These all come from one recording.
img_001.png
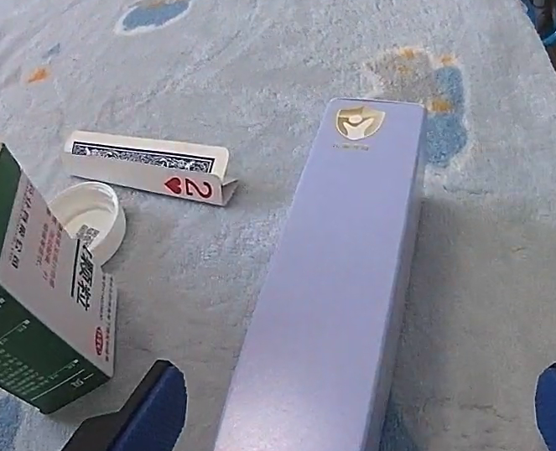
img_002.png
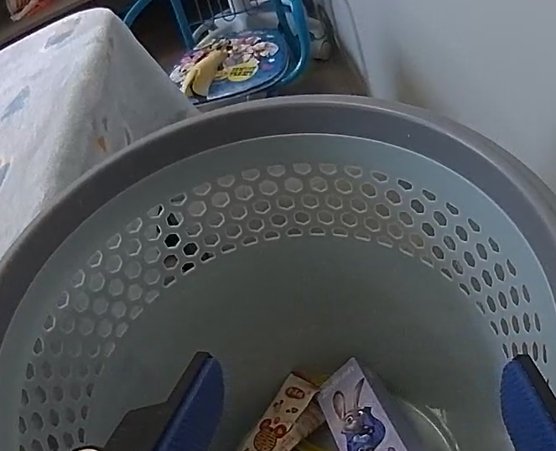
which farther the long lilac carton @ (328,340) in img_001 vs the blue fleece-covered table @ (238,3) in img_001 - the blue fleece-covered table
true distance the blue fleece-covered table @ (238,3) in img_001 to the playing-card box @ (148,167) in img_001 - 0.15m
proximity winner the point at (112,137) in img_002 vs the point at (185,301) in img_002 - the point at (185,301) in img_002
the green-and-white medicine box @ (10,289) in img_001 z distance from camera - 0.11m
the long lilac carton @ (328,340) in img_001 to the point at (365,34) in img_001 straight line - 0.20m
